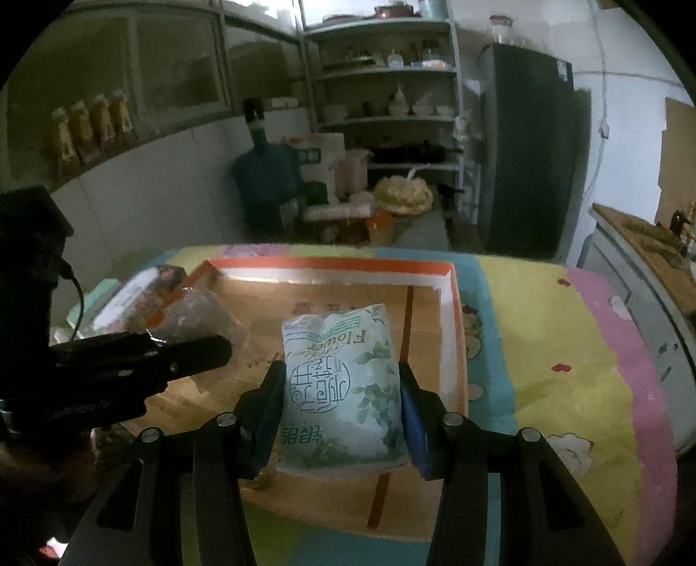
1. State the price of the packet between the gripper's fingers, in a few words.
Can't tell from the photo.
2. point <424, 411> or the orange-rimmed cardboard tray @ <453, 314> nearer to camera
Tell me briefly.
I'd say point <424, 411>.
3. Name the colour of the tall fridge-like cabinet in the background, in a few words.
Dark grey.
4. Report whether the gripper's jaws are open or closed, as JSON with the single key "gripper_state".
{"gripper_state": "open"}
